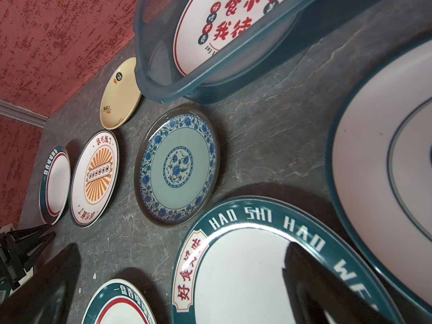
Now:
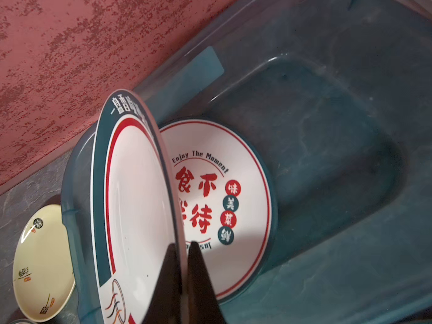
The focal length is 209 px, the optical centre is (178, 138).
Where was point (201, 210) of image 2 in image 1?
[242, 23]
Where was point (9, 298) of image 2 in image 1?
[96, 128]
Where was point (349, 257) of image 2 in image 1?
[390, 16]
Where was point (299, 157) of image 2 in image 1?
out of view
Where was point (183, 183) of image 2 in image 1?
[230, 8]
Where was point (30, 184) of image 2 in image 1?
[117, 58]
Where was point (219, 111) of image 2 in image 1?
out of view
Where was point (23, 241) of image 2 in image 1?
[107, 88]
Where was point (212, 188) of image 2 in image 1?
[256, 2]
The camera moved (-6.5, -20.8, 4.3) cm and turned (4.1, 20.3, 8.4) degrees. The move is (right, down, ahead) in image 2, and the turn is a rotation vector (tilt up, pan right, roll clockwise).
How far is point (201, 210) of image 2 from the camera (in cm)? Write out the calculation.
Same point in image 1: (242, 23)
Lens distortion: small, but non-square pixels can throw off triangulation
Estimated depth ~ 25.1 cm
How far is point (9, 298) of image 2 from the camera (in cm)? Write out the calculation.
Same point in image 1: (96, 128)
Lens distortion: small, but non-square pixels can throw off triangulation
Estimated depth ~ 36.2 cm
